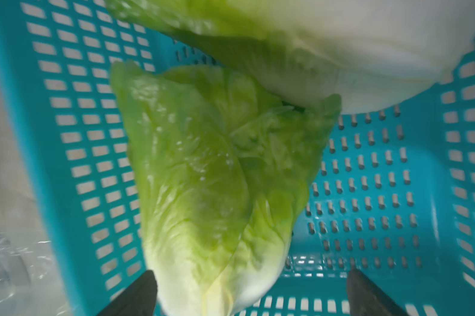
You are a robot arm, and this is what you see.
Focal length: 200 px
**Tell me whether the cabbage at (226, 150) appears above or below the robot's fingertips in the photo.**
above

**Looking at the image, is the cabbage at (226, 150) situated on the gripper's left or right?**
left

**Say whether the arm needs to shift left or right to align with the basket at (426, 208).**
right

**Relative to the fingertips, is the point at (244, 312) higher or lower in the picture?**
lower

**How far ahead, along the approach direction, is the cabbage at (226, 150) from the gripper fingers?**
3.2 centimeters

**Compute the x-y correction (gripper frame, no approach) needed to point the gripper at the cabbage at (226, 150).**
left by 1.5 centimeters, up by 4.5 centimeters

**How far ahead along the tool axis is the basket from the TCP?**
5.0 centimeters

